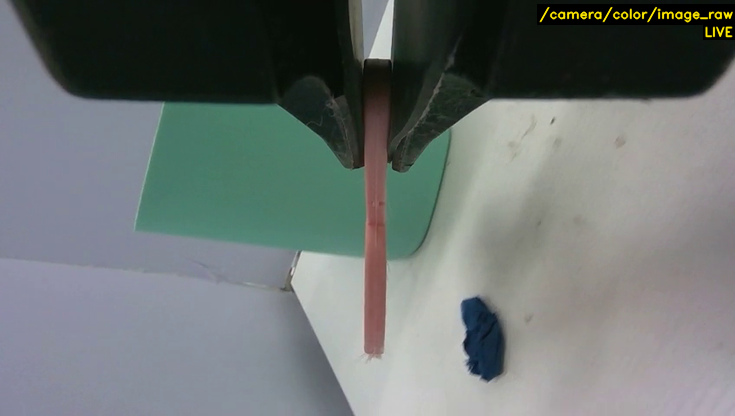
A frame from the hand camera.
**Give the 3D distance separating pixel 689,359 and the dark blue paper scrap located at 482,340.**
12.8 centimeters

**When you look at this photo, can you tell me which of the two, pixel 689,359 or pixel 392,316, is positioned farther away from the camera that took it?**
Pixel 392,316

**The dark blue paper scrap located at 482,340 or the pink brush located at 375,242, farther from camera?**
The dark blue paper scrap

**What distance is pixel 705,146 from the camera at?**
20.2 centimeters

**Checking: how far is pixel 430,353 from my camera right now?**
34.9 centimeters

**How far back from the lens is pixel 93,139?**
53.5 centimeters

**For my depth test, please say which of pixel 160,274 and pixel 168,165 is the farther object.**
Pixel 160,274

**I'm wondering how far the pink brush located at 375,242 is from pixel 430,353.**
22.6 centimeters

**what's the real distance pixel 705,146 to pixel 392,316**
30.4 centimeters

